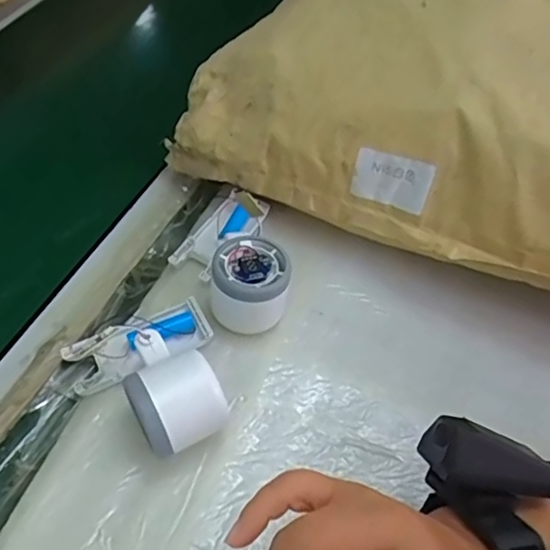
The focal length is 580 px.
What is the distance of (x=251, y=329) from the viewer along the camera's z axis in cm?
44.4

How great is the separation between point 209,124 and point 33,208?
303 mm

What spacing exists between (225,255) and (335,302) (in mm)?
104

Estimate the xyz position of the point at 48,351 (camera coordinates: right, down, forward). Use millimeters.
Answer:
(-173, 58, 436)

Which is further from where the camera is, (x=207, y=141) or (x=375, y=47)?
(x=207, y=141)

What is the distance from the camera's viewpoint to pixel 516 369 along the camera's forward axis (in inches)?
18.10

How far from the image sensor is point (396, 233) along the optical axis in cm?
46.7

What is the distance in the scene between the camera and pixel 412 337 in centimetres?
47.0

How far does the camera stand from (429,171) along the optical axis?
17.26 inches

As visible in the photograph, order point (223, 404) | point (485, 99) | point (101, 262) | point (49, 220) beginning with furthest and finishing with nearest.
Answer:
point (49, 220), point (101, 262), point (485, 99), point (223, 404)

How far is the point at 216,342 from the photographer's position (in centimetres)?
43.3

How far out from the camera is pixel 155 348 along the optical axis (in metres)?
0.393

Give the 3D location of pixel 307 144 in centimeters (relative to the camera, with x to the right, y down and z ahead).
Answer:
(2.5, -10.3, 46.1)

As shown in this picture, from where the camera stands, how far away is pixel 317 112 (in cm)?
45.5

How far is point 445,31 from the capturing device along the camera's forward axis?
444mm

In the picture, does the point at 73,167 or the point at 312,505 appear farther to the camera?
the point at 73,167

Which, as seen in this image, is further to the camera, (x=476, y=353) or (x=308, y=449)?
(x=476, y=353)

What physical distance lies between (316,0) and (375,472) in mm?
370

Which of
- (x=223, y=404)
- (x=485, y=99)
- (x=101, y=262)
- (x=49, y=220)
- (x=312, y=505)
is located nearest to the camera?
(x=312, y=505)

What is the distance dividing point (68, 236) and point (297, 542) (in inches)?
20.47

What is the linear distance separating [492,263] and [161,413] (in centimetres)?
26.5

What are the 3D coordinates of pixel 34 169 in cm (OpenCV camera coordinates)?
(-29.1, -12.7, 69.7)

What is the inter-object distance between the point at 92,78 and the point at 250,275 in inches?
19.25
